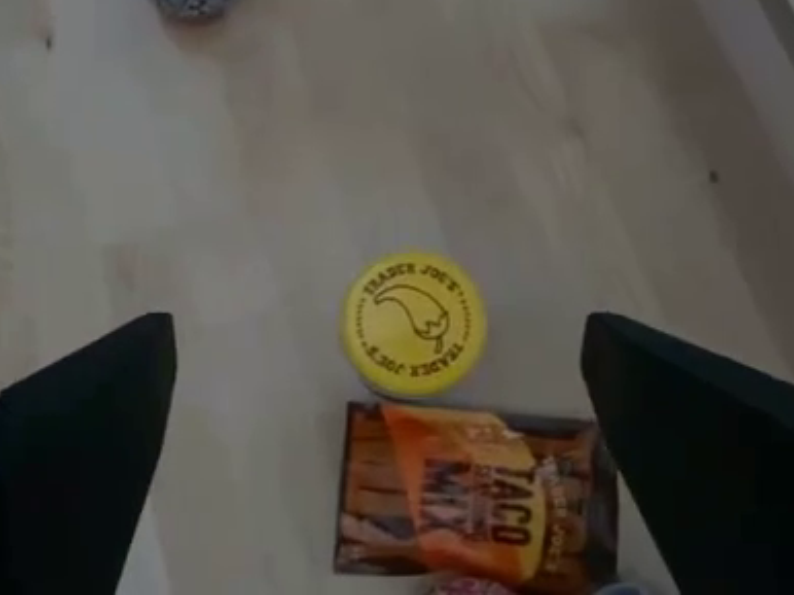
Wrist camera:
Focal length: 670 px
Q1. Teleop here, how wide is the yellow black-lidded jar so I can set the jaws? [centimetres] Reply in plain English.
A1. Close to 4.7 cm.

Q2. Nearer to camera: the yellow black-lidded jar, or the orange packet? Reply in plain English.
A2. The nearer one is the yellow black-lidded jar.

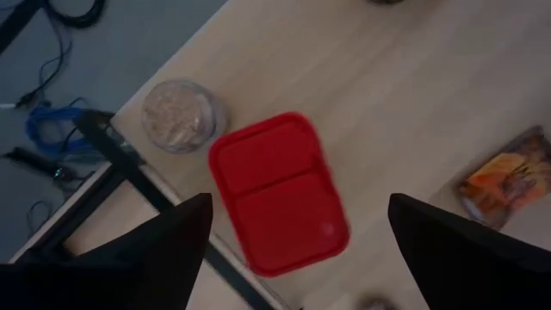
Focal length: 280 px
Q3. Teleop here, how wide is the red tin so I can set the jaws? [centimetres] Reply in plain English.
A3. Close to 4.7 cm.

